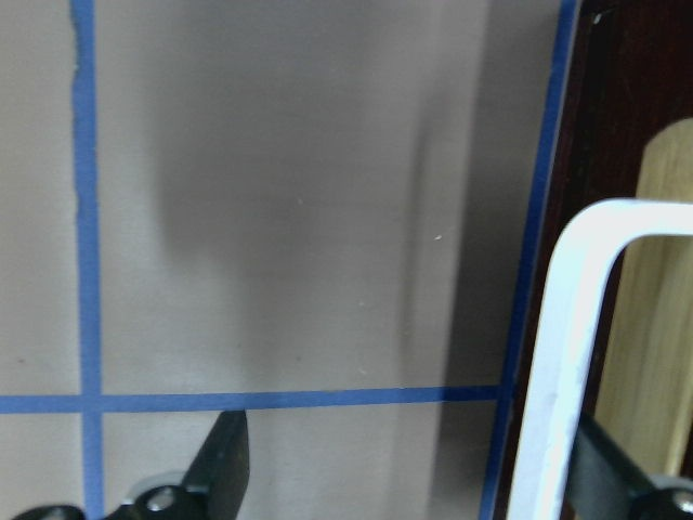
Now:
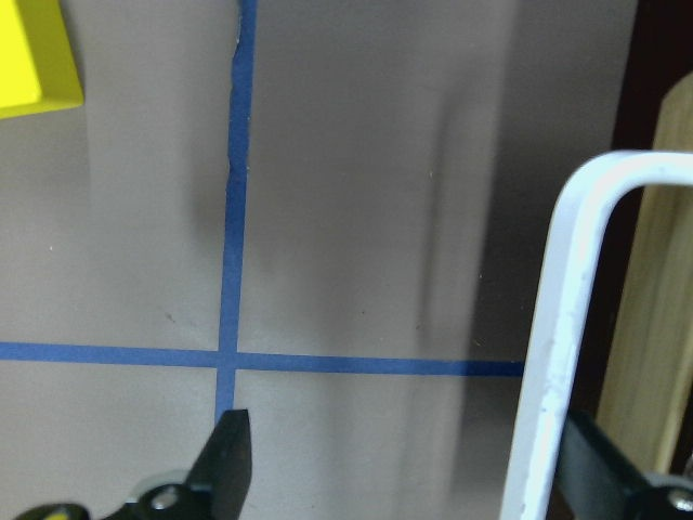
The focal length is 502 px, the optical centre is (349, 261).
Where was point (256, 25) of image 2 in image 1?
[98, 48]
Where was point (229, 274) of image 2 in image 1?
[86, 312]
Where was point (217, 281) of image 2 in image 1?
[73, 320]
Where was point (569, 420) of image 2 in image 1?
on the gripper
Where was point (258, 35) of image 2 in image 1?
[101, 59]
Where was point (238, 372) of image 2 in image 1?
[105, 416]
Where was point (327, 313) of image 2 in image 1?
[200, 348]
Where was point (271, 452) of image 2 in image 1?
hidden
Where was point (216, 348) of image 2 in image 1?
[76, 392]
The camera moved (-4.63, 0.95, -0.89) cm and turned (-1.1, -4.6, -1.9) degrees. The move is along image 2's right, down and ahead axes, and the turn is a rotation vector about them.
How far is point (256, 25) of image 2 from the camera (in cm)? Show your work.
Match in image 1: (98, 48)
Lens distortion: small
Without the rotation = (98, 48) rotated by (1.1, 4.6, 1.9) degrees = (152, 37)
Disparity in x = 152 − 256 = -104 px
Pixels from centre = 152 − 349 = -197 px
Depth = (focal length × move right − pixels from centre × move ahead) / disparity = (502 × (-4.63) − (-197) × (-0.89)) / (-104) = (-2324.26 − 175.33) / (-104) = -2499.59 / (-104) = 24.0 cm
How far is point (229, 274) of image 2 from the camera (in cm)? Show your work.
Match in image 1: (86, 312)
Lens distortion: small
Without the rotation = (86, 312) rotated by (1.1, 4.6, 1.9) degrees = (134, 293)
Disparity in x = 134 − 229 = -95 px
Pixels from centre = 134 − 349 = -215 px
Depth = (focal length × move right − pixels from centre × move ahead) / disparity = (502 × (-4.63) − (-215) × (-0.89)) / (-95) = (-2324.26 − 191.35) / (-95) = -2515.61 / (-95) = 26.5 cm
